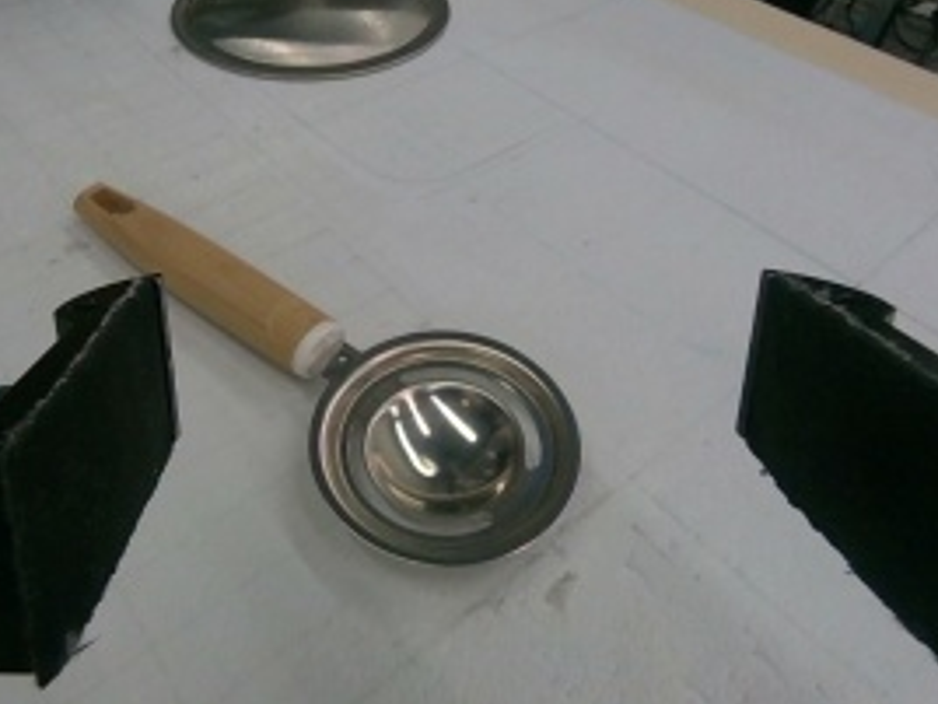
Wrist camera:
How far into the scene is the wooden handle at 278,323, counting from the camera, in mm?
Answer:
222 mm.
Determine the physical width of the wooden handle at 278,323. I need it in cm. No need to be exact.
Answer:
2 cm.
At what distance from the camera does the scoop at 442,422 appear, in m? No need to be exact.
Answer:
0.21 m.
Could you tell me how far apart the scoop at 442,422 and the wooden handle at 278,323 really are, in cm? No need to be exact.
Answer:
6 cm.
